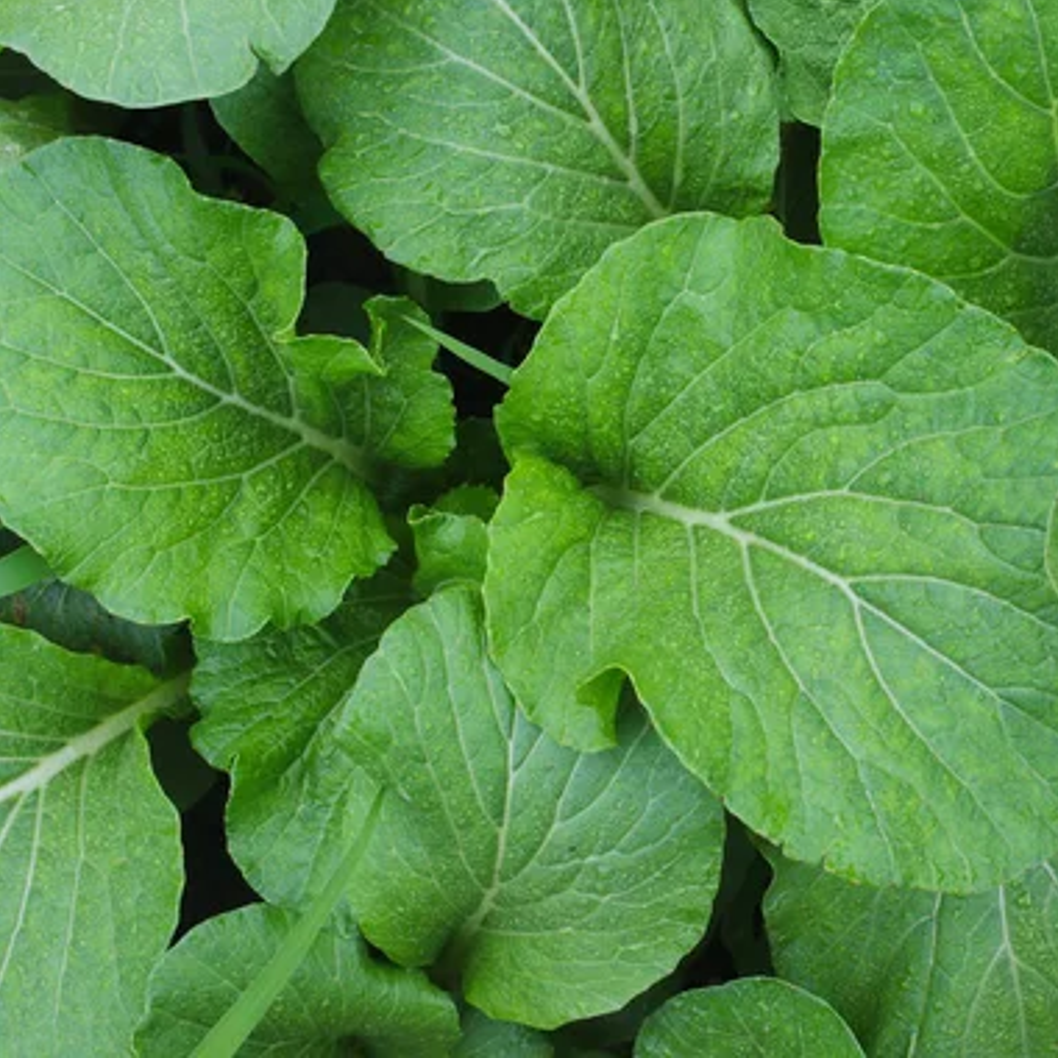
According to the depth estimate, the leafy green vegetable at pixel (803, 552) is sixty-one centimetres from the camera.
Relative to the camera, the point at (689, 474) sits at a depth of sixty-two centimetres.
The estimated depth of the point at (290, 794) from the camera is sixty-four centimetres.
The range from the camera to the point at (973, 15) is fifty-nine centimetres.
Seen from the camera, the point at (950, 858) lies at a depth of fifty-nine centimetres.
